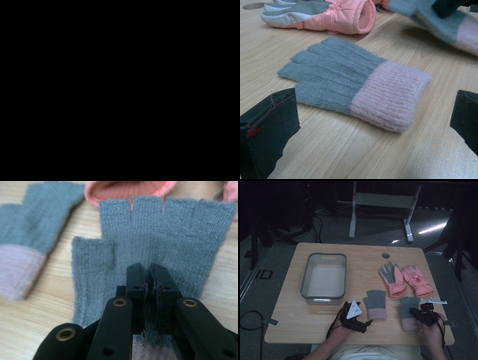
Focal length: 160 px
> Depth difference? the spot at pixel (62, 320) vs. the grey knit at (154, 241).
5.1 centimeters
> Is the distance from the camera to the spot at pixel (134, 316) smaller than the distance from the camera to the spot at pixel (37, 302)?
yep
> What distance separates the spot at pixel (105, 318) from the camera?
6.0 centimeters
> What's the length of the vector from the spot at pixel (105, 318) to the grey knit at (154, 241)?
5.9 centimeters
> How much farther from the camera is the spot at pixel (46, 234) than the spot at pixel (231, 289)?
5.0 centimeters
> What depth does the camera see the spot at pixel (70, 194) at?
19.6 centimeters
